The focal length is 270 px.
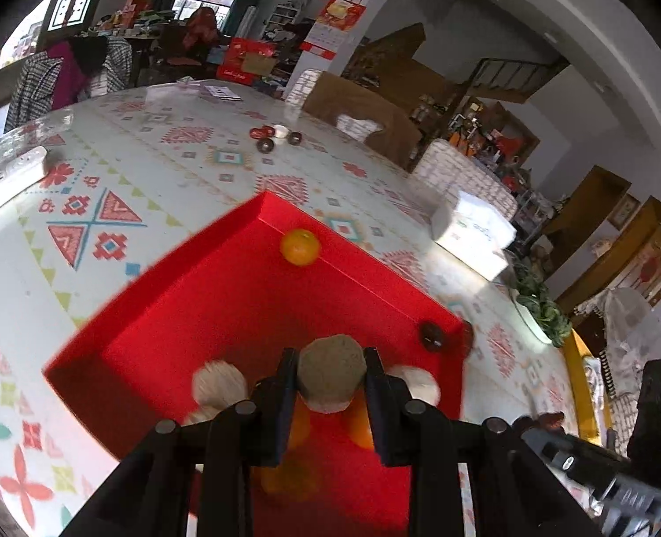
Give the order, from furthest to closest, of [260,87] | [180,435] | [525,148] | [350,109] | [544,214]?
[525,148] > [544,214] > [260,87] > [350,109] > [180,435]

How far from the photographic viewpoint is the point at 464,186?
83.4 centimetres

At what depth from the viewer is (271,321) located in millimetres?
192

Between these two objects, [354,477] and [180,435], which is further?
[354,477]

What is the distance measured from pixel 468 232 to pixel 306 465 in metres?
0.40

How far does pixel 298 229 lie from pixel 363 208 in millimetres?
180

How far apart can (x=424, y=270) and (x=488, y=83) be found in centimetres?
491.4

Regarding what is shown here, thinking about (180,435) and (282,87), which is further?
(282,87)

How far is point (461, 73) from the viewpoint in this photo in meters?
3.15

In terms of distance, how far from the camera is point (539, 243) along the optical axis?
3.01 meters

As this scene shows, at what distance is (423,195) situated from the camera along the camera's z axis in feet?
1.92

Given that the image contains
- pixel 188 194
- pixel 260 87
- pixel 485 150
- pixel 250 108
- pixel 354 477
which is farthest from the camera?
pixel 485 150

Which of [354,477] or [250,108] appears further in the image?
[250,108]

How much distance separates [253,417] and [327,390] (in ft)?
0.12

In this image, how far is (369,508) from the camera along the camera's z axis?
0.396 feet

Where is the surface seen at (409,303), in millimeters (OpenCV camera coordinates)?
(77, 33, 253)

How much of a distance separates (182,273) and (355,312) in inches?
5.81

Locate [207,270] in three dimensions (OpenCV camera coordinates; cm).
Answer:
(-9.5, 0.1, 19.5)

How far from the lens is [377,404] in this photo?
0.08 meters

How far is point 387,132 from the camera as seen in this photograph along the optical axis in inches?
31.46

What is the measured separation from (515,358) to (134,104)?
0.79 meters

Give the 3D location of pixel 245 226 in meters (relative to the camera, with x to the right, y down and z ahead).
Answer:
(-0.080, -0.040, 0.244)

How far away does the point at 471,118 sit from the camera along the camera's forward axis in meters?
2.27
